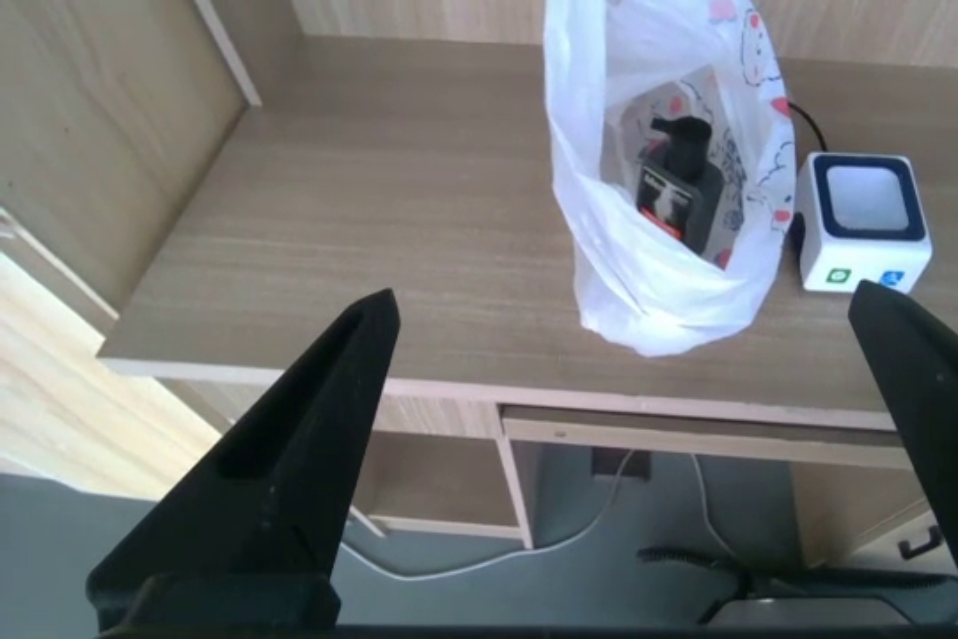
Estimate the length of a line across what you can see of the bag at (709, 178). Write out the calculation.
True size: about 16.9 cm
Opposite edges: (554, 178), (793, 178)
Size in the image = 793 - 554 = 239 px
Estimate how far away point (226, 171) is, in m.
0.568
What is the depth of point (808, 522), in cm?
99.5
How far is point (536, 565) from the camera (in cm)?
100.5
